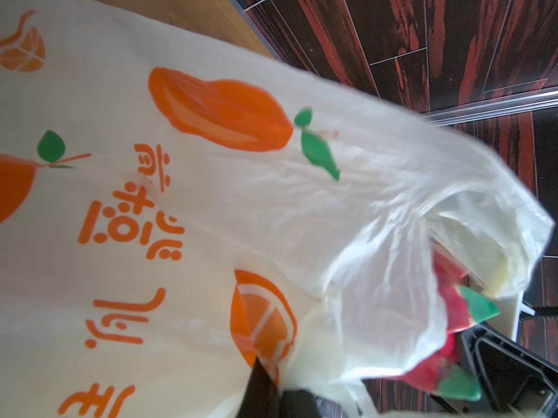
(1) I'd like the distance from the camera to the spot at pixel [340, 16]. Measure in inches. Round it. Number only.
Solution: 17
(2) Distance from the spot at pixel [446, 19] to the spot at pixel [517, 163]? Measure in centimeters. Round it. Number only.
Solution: 41
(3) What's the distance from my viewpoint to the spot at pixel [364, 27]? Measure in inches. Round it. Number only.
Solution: 17
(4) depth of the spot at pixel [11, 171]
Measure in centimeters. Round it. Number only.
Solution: 12
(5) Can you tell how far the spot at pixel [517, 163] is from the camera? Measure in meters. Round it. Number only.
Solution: 0.59
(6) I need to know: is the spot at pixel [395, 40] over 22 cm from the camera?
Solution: Yes
